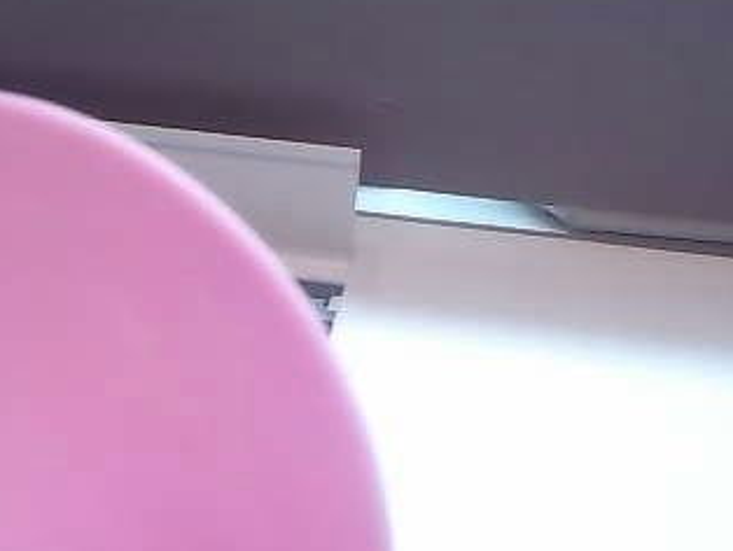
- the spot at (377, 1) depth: 51.1 cm.
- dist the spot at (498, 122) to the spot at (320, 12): 10.3 cm.
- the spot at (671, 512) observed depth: 37.7 cm.
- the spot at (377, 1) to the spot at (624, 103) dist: 12.9 cm.
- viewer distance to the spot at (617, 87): 51.8 cm.
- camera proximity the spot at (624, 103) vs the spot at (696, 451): The spot at (696, 451).
